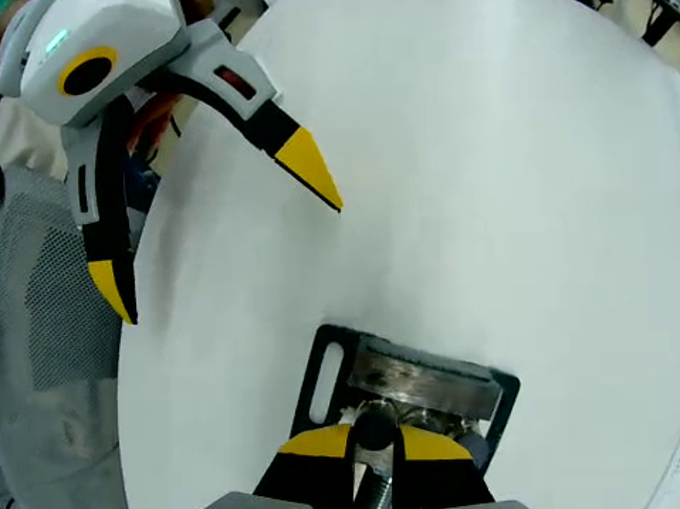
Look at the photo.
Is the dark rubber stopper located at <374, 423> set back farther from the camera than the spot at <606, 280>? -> No.
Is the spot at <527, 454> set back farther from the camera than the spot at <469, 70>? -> No.
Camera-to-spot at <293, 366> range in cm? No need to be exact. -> Approx. 19 centimetres.
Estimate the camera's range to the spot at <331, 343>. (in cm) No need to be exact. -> Approx. 18 centimetres.
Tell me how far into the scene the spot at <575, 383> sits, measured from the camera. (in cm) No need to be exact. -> Approx. 15 centimetres.
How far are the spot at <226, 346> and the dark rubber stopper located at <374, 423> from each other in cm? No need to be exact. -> Approx. 13 centimetres.
